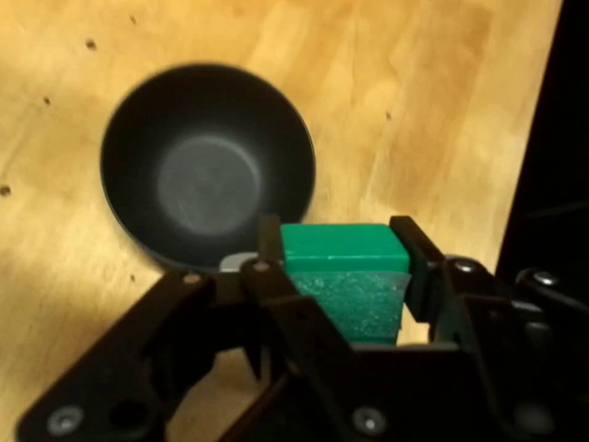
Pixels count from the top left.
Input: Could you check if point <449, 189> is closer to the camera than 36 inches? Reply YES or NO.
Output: YES
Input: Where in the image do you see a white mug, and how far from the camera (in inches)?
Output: I can't spot any white mug.
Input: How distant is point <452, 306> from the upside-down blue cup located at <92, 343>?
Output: This image doesn't seem to have an upside-down blue cup in it.
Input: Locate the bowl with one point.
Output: <210, 175>
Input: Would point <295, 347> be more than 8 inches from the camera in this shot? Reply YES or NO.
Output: NO
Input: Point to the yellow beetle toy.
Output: The camera can't see the yellow beetle toy from here.
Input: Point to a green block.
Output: <345, 252>
